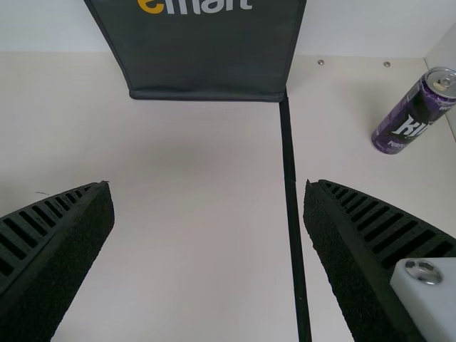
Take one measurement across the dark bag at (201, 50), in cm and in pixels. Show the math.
Actual span ≈ 28.7 cm
Edges: (112, 50), (293, 50)
Span in the image = 293 - 112 = 181 px
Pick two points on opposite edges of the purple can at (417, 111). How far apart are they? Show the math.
Actual span ≈ 5.5 cm
Edges: (405, 97), (429, 125)
Span in the image = √((429 - 405)² + (125 - 97)²) = 37 px
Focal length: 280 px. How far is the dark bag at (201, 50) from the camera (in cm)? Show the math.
Distance from the camera = focal length × actual span / span in the image = 280 × 28.7 / 181 = 44.4 cm
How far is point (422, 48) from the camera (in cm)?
57.8
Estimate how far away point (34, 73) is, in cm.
56.2
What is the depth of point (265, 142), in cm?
50.1
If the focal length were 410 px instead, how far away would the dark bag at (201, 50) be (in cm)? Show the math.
Distance from the camera = focal length × actual span / span in the image = 410 × 28.7 / 181 = 65.0 cm
